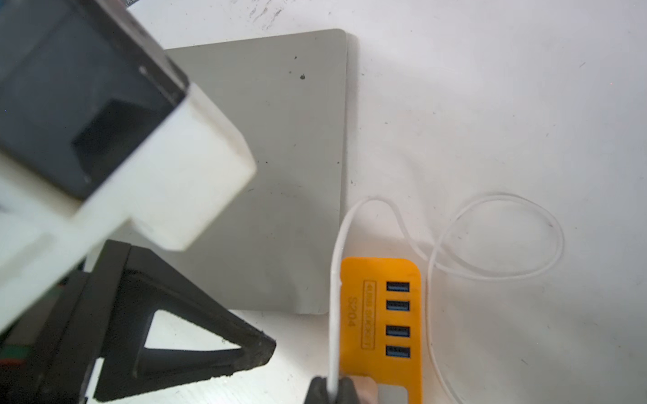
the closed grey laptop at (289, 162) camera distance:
9.6 inches
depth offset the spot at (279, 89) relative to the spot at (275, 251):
2.1 inches
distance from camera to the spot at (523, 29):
10.1 inches
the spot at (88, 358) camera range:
3.2 inches
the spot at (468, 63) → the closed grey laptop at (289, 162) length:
6.4 inches
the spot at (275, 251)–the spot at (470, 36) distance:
9.1 inches
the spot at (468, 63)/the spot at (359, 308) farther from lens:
the spot at (468, 63)
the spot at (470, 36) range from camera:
10.4 inches
